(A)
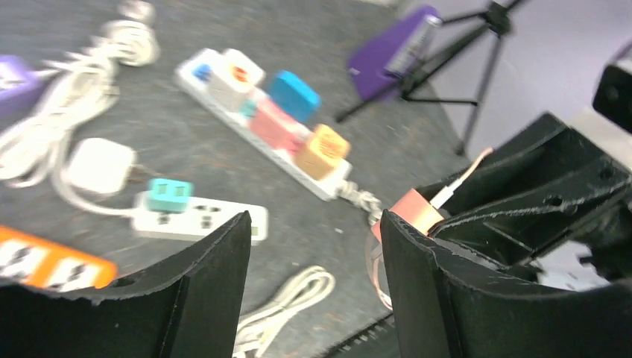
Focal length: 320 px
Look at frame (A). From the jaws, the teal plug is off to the left as seen in the photo.
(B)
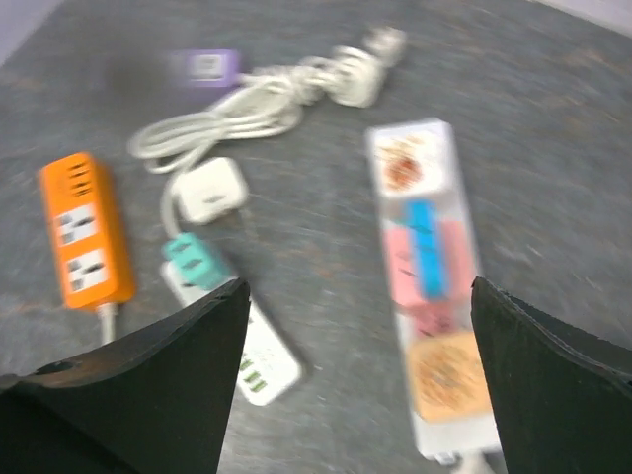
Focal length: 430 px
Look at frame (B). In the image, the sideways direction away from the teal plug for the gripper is right.
